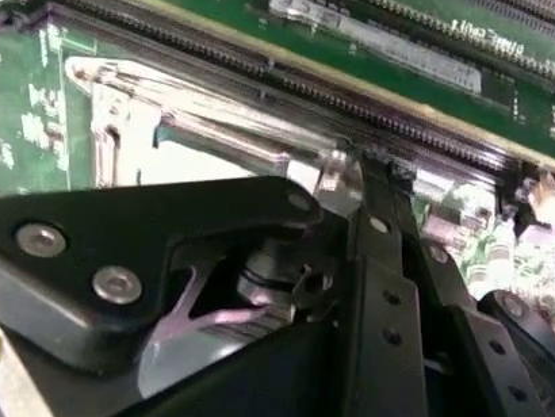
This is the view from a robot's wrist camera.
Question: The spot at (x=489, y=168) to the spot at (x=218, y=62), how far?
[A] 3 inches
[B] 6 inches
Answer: A

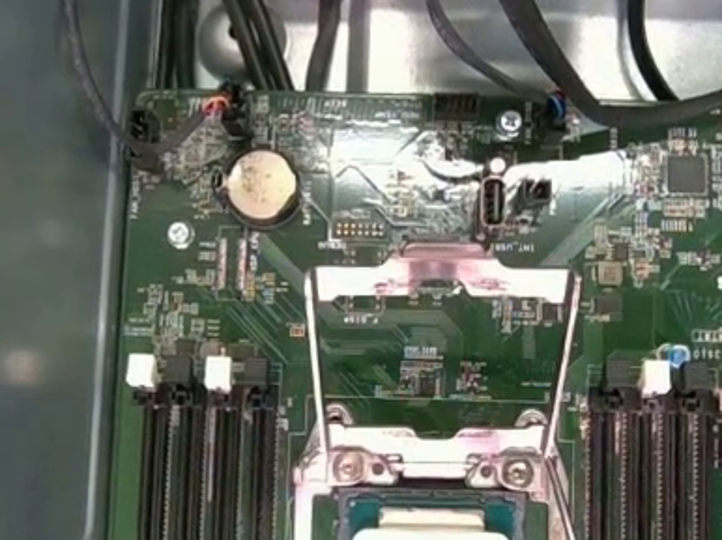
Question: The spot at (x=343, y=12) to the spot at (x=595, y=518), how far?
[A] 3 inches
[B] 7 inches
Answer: B

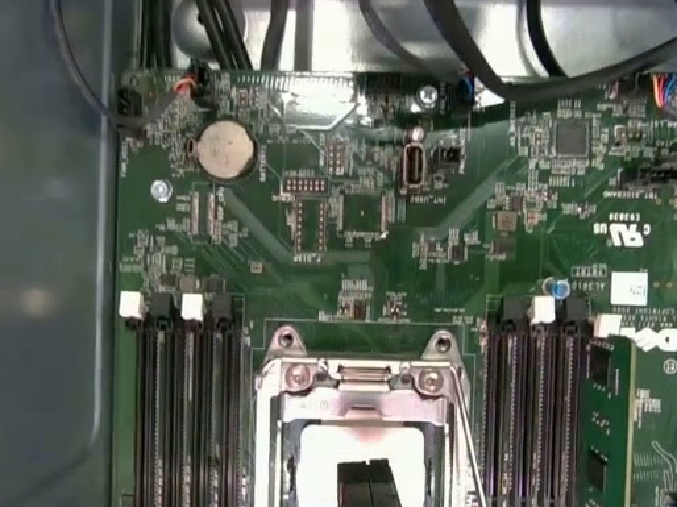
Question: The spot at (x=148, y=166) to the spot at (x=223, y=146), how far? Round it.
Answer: 1 inch

